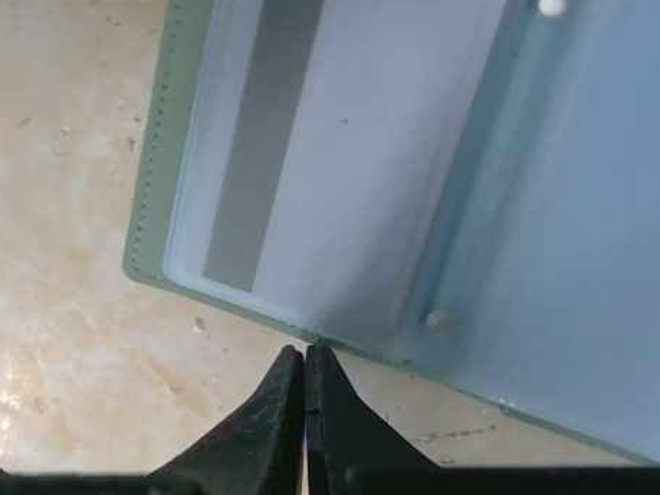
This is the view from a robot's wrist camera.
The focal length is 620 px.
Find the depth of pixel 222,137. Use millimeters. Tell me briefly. Pixel 222,137 has a depth from the camera of 152 mm.
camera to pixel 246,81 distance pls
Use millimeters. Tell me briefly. From where the picture was taken, pixel 246,81 is about 147 mm away.
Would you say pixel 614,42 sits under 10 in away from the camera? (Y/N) Y
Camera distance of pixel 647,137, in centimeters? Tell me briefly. Pixel 647,137 is at a depth of 12.8 cm.
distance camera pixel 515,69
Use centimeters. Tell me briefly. From the lens, pixel 515,69 is about 13.2 cm away.
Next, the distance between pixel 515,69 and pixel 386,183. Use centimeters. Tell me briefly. The direct distance between pixel 515,69 and pixel 386,183 works out to 3.6 cm.
